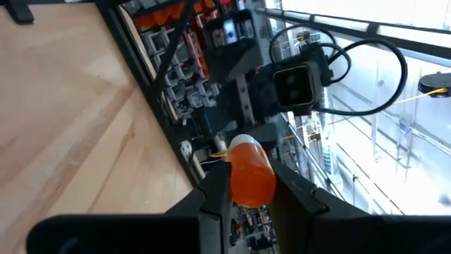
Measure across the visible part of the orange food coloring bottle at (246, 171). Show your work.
Physical size ≈ 1.6 cm
Edges: (231, 173), (272, 168)
Apparent size = √((272 - 231)² + (173 - 168)²) = 41 px
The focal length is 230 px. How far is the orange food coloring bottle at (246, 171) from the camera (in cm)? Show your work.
Distance from the camera = focal length × physical size / apparent size = 230 × 1.6 / 41 = 9.0 cm
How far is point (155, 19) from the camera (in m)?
2.194
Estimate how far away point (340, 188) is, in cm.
455.0
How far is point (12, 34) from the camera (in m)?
0.251
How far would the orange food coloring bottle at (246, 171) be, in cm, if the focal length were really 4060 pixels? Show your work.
Distance from the camera = focal length × physical size / apparent size = 4060 × 1.6 / 41 = 158.4 cm
